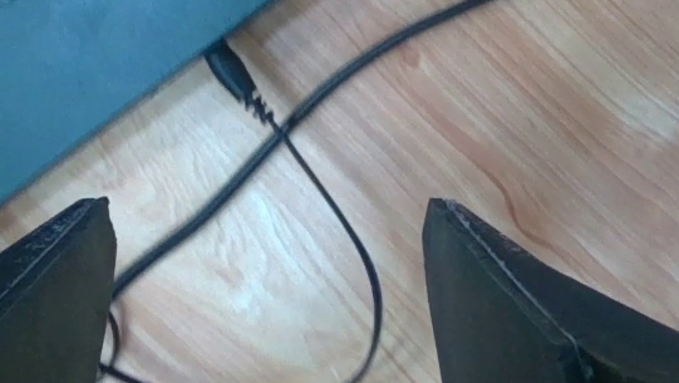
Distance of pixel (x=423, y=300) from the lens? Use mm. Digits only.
252
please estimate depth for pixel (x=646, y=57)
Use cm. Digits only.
22.1
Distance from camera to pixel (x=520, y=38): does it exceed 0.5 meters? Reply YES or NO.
NO
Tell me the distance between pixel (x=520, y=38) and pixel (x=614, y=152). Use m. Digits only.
0.041
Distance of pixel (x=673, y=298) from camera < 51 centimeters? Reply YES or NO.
YES
